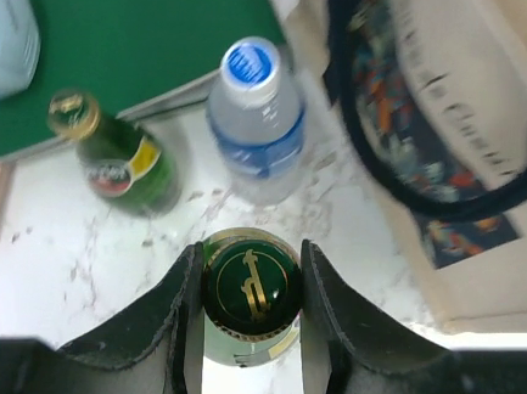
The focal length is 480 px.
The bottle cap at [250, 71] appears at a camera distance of 248 mm.
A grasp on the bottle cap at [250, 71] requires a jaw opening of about 31 mm.
